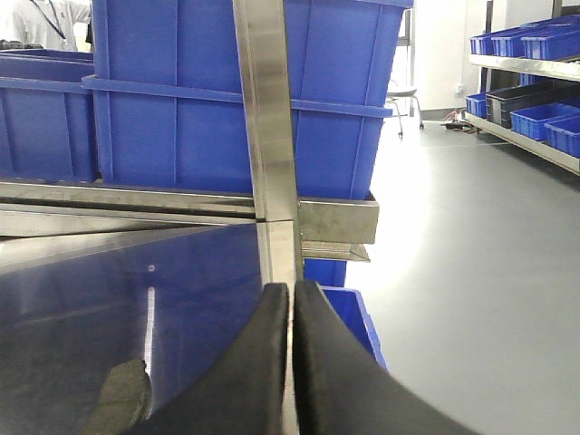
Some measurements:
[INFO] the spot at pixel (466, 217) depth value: 3041mm
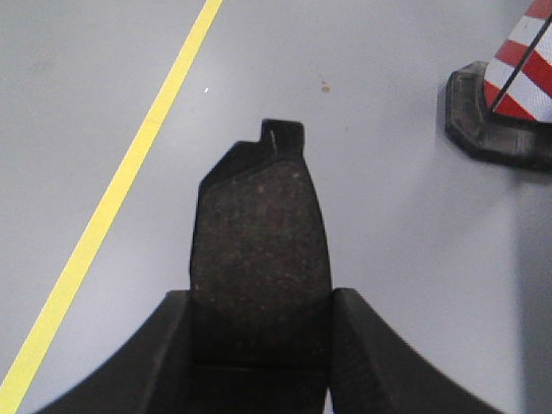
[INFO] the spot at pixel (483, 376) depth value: 1086mm
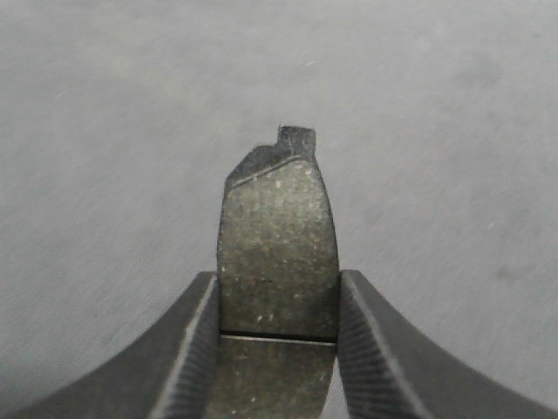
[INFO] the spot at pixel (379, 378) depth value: 78mm
